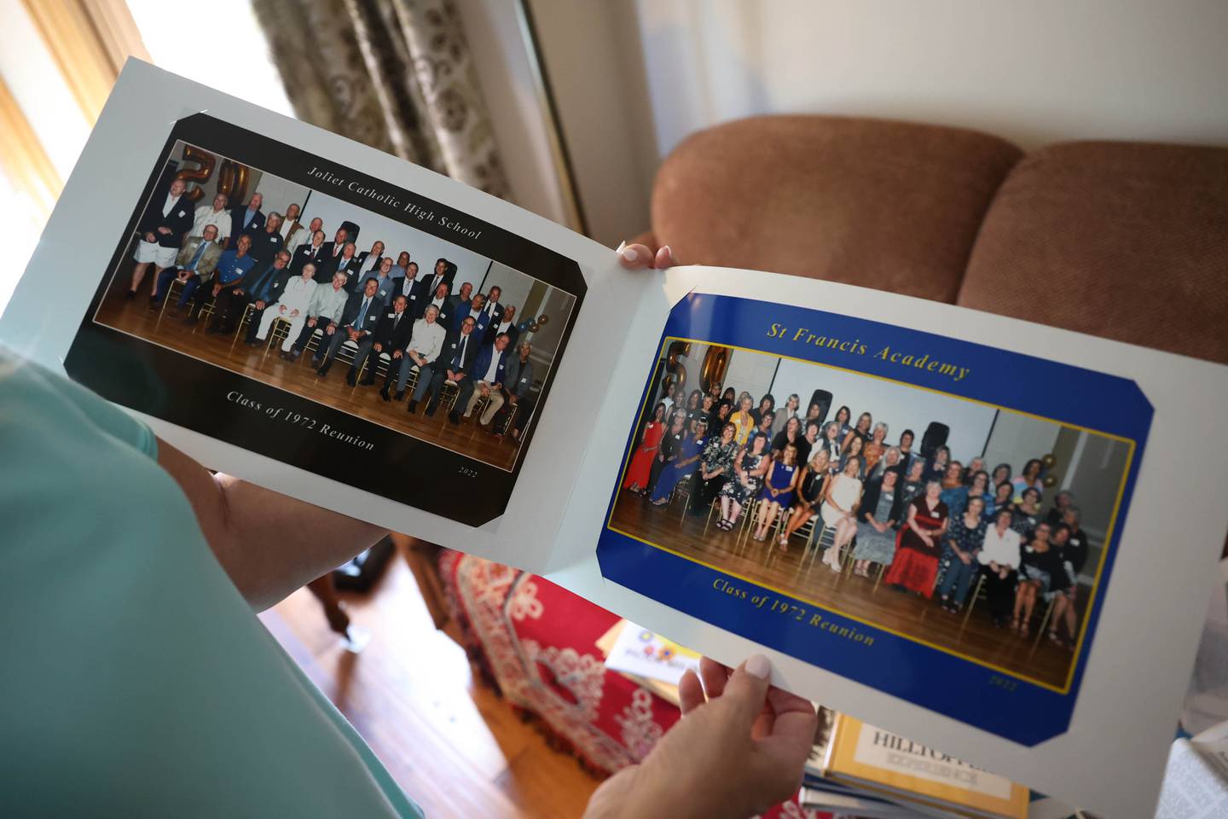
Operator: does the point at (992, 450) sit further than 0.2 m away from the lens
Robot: yep
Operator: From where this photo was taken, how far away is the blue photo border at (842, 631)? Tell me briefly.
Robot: About 0.375 m.
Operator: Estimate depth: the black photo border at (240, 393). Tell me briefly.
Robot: Approximately 0.409 m.
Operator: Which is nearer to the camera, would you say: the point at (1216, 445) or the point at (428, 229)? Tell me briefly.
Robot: the point at (1216, 445)
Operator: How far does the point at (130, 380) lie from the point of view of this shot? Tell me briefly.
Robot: 0.402 m.
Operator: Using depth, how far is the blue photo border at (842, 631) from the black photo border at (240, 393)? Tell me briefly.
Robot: roughly 0.305 m
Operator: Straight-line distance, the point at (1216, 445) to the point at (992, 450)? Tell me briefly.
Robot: Just about 0.081 m.
